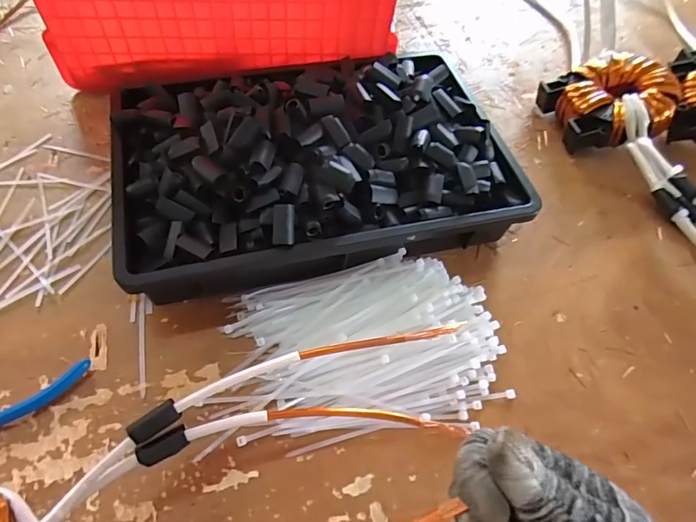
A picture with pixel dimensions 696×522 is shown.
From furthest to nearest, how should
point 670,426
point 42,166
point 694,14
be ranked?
point 694,14 > point 42,166 > point 670,426

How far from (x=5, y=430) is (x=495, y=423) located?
37.8 cm

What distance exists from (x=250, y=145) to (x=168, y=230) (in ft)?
0.327

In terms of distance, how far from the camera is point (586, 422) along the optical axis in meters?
0.387

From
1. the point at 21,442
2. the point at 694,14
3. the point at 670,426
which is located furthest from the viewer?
the point at 694,14

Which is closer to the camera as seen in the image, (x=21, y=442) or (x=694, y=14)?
(x=21, y=442)

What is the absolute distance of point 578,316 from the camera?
440 mm

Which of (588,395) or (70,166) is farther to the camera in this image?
(70,166)

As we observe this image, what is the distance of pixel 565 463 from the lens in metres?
0.218

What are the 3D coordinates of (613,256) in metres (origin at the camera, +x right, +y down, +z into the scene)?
(0.266, -0.005, 0.481)

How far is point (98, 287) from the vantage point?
0.412 meters

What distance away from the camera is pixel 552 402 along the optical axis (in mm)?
393

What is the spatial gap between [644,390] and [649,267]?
0.433 feet

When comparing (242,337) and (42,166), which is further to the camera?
(42,166)

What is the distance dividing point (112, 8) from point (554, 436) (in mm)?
574

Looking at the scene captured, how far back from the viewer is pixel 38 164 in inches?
19.02

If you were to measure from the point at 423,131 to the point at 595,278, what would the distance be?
0.221 m

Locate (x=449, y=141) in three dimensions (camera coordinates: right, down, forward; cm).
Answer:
(9.5, -11.3, 44.5)

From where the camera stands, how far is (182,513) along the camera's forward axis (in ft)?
1.066

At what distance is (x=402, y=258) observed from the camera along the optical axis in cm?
43.2

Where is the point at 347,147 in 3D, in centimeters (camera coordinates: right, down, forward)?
(-0.1, -10.2, 42.2)

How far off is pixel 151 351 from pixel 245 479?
5.17 inches

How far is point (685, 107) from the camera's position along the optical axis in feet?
1.723
